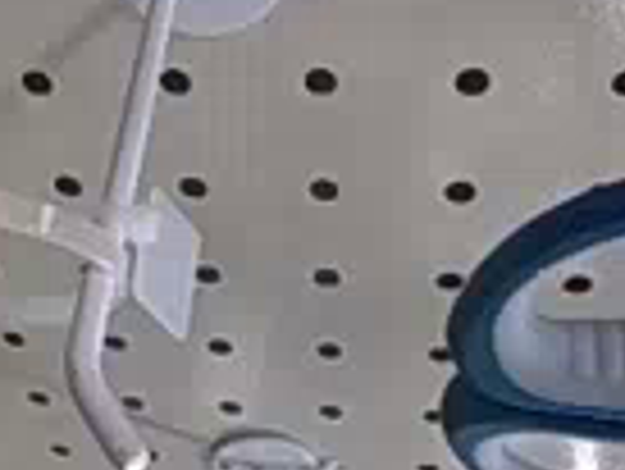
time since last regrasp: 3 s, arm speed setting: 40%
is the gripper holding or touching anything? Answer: nothing that can be seen, no gripper in view
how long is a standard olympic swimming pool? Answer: an olympic swimming pool is 50 metres long.
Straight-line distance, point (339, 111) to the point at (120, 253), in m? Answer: 0.085
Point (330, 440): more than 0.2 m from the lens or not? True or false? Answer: true
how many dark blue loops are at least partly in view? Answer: two
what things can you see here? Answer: a grey board with rows of dark holes, a bent pale rod with a flat plate on it, some dark blue rounded loops, and a pale rounded shape at the top edge.
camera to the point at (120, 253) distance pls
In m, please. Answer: 0.127
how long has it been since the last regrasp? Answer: 3 seconds
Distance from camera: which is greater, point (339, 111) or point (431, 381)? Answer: point (431, 381)
